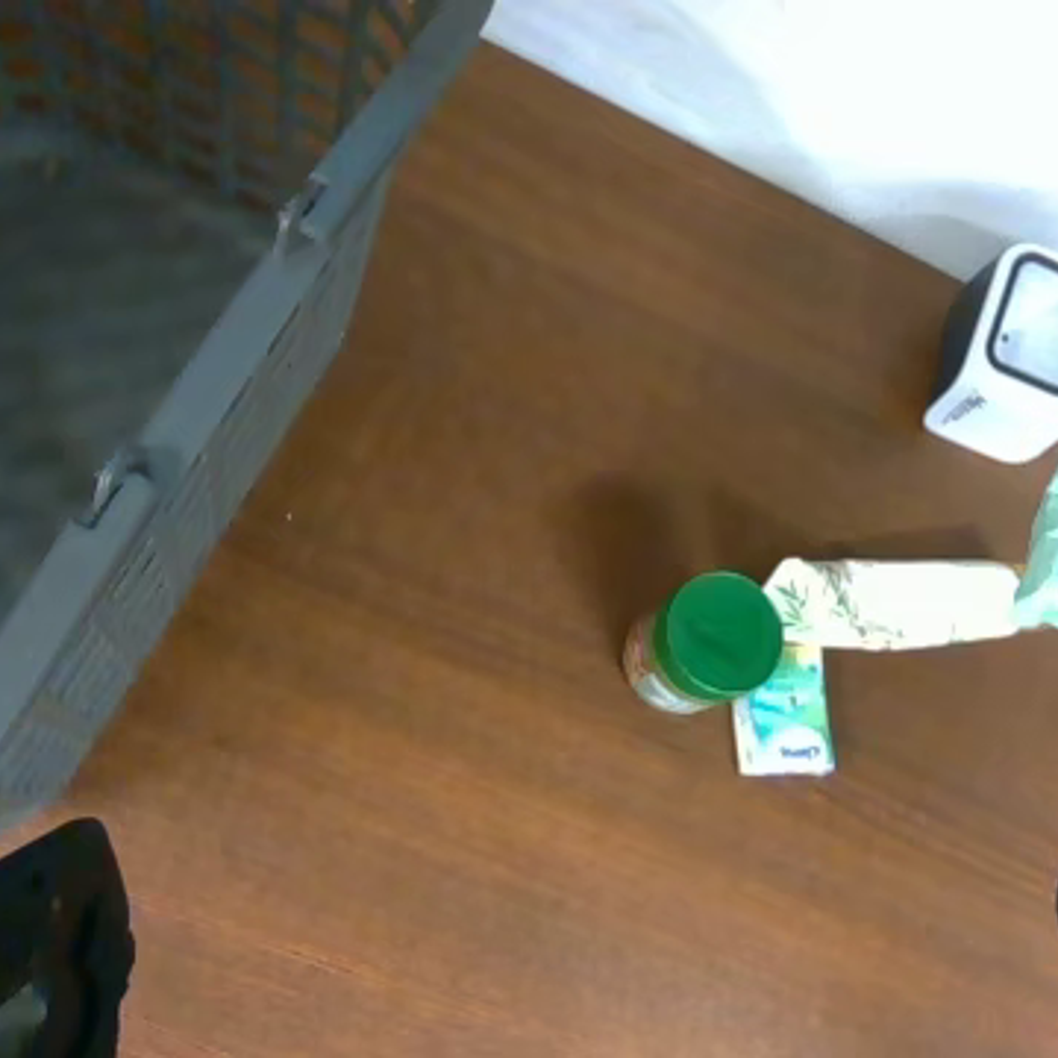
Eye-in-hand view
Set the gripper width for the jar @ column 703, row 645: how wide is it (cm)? 6.1 cm
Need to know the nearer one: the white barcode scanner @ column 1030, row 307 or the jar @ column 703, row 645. the jar
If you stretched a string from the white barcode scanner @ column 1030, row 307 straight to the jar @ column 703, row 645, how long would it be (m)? 0.346 m
